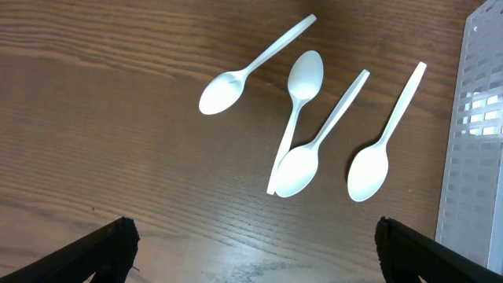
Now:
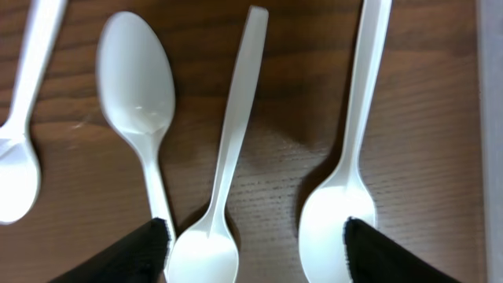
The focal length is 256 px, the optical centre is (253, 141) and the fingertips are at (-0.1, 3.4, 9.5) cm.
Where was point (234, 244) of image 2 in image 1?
[318, 162]
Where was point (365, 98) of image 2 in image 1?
[397, 118]
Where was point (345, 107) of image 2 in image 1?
[388, 119]
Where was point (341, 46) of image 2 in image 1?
[393, 96]
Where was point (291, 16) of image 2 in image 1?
[377, 78]
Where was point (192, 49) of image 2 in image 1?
[334, 75]
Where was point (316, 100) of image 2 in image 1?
[376, 113]
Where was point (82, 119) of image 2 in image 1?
[271, 82]
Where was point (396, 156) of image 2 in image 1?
[402, 149]
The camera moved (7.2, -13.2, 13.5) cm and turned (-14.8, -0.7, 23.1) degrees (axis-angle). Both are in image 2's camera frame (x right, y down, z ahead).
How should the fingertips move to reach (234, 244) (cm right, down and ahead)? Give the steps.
In image 1: (318, 162)
Lens distortion: small
Without the rotation = (318, 162) rotated by (14.8, 0.7, -23.1) degrees = (313, 68)
Shift in y = 68 − 244 = -176 px
Pixels from centre = 68 − 141 = -73 px
Depth = (focal length × move down − pixels from centre × move ahead) ÷ shift = (256 × (-13.2) − (-73) × 13.5) ÷ (-176) = (-3379.2 − (-985.5)) ÷ (-176) = -2393.7 ÷ (-176) = 13.6 cm
Right of the camera = (x − centre x) × depth ÷ focal length = (234 − 253) × 13.6 ÷ 256 = -1.0 cm
Down from the camera = (y − centre y) × depth ÷ focal length = (244 − 141) × 13.6 ÷ 256 = 5.5 cm
From the fingertips = (right, down, depth) − fingertips = (-1.0, 5.5, 13.6) − (-0.1, 3.4, 9.5) = (-0.9, 2.1, 4.1) cm
Would the fingertips close on that exact spot? no
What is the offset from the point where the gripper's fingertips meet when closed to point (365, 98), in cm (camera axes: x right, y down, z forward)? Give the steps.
In image 1: (397, 118)
Lens distortion: small
Without the rotation = (397, 118) rotated by (14.8, 0.7, -23.1) degrees = (378, -13)
Shift in y = -13 − 98 = -111 px
Pixels from centre = -13 − 141 = -154 px
Depth = (focal length × move down − pixels from centre × move ahead) ÷ shift = (256 × (-13.2) − (-154) × 13.5) ÷ (-111) = (-3379.2 − (-2079)) ÷ (-111) = -1300.2 ÷ (-111) = 11.7 cm
Right of the camera = (x − centre x) × depth ÷ focal length = (365 − 253) × 11.7 ÷ 256 = 5.1 cm
Down from the camera = (y − centre y) × depth ÷ focal length = (98 − 141) × 11.7 ÷ 256 = -2.0 cm
From the fingertips = (right, down, depth) − fingertips = (5.1, -2.0, 11.7) − (-0.1, 3.4, 9.5) = (5.2, -5.4, 2.2) cm
Would the fingertips close on that exact spot? no
